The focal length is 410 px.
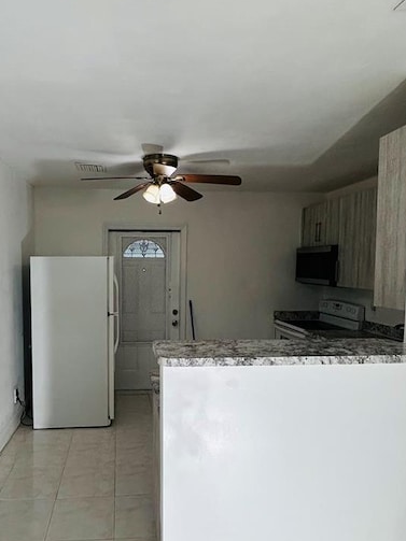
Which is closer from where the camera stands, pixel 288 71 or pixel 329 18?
pixel 329 18

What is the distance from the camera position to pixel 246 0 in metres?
1.34

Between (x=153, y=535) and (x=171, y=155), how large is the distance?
8.11 feet

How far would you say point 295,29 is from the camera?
1534 millimetres

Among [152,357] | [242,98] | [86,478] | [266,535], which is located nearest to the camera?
[266,535]

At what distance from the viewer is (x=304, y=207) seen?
4.94 m

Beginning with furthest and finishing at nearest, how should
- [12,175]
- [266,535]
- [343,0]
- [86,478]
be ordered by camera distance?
[12,175] > [86,478] > [266,535] > [343,0]

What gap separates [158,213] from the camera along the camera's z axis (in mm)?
4527

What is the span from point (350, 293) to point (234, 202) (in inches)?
61.9

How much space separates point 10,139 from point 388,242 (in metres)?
2.37

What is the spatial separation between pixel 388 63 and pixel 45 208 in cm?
352

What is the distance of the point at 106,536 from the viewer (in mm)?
2133

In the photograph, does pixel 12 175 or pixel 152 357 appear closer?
pixel 12 175

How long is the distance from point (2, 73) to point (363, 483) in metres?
2.35

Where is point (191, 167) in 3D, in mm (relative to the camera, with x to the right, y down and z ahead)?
(-127, -890, 3602)

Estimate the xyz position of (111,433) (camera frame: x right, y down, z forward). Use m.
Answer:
(-0.83, 1.47, 3.50)

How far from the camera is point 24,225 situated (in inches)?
151

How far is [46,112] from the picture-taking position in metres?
2.17

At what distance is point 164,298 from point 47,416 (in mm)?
1836

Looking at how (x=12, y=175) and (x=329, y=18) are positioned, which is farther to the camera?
(x=12, y=175)

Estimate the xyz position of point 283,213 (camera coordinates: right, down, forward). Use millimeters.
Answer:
(890, -643, 4902)

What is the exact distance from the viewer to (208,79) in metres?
1.89

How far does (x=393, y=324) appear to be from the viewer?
145 inches
